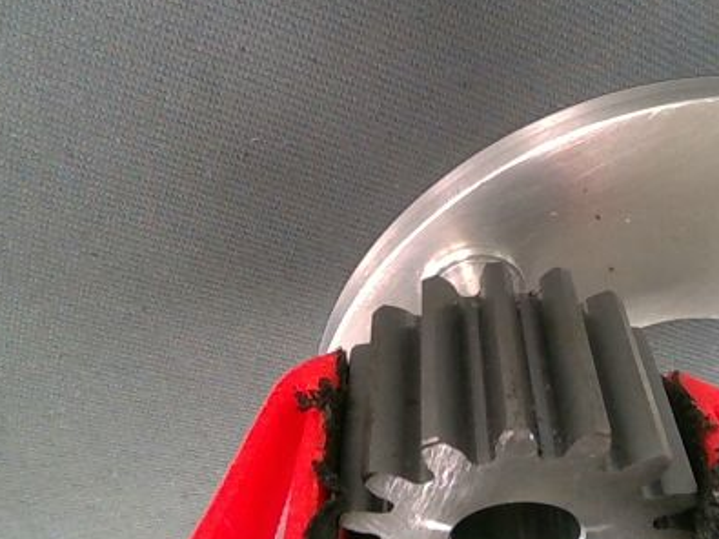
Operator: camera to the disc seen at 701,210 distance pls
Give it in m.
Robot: 0.109
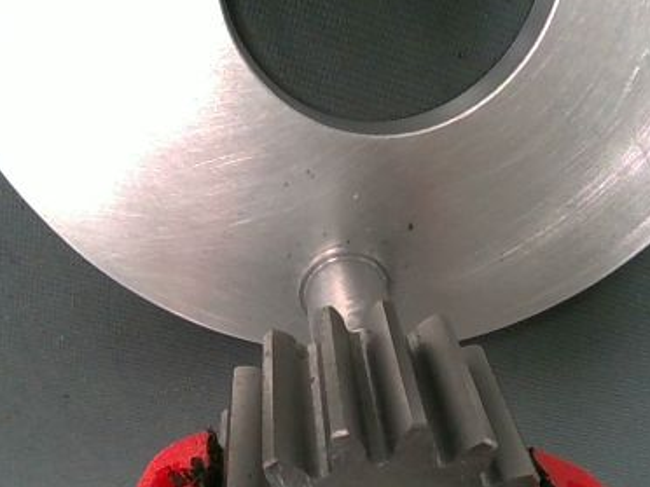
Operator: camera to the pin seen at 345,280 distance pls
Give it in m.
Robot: 0.118
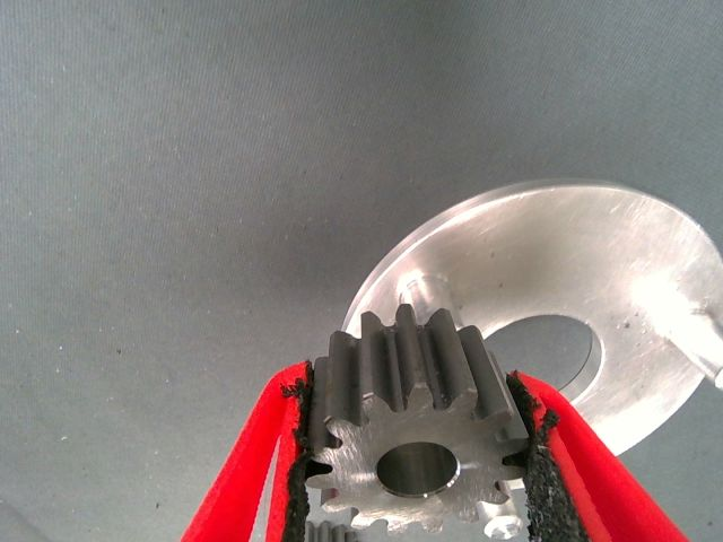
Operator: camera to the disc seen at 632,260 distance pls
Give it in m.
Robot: 0.132
